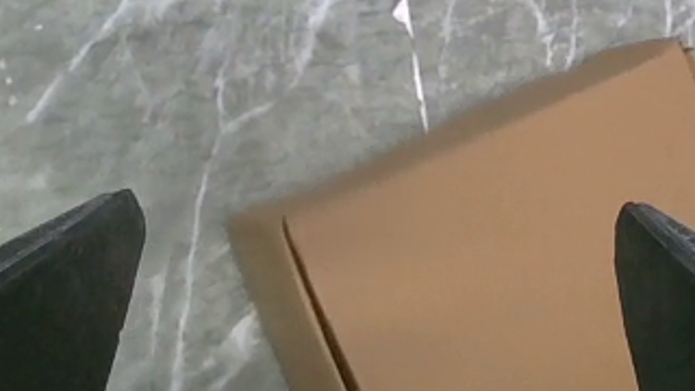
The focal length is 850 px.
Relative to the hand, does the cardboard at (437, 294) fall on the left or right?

Hmm, right.

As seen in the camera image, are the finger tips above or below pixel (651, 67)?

In the camera image, the finger tips are below pixel (651, 67).

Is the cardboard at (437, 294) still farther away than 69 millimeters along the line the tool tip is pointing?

Yes

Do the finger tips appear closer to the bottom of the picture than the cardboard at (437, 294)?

No.

